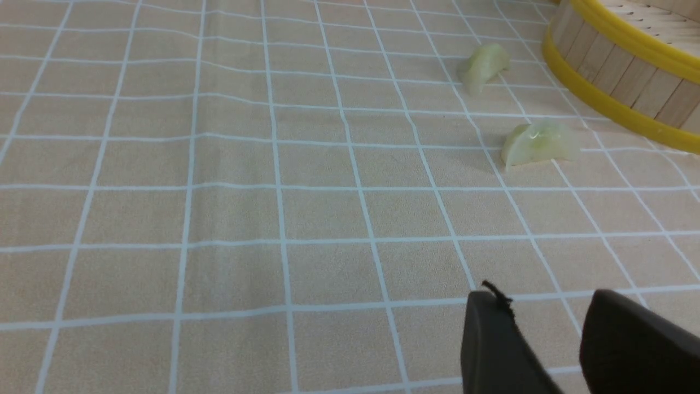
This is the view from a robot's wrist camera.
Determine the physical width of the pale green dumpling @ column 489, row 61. 0.027 m.
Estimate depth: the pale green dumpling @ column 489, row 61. 0.428 m.
